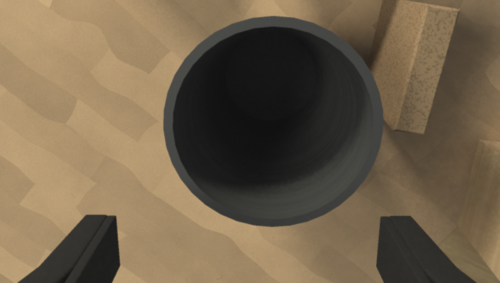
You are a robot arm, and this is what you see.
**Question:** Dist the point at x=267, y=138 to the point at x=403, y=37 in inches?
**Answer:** 2.8

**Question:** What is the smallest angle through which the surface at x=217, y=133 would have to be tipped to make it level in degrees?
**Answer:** 83

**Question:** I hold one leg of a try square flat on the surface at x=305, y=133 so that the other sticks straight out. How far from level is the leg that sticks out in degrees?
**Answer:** 7

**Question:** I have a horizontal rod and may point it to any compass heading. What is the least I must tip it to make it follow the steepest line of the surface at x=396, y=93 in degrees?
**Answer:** 90

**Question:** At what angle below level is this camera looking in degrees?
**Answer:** 71

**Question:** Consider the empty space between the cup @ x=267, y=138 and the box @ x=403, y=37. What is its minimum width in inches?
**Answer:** 0.5

